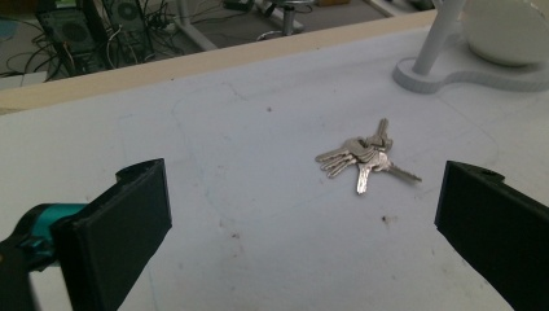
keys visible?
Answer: yep
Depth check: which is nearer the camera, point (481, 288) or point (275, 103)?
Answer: point (481, 288)
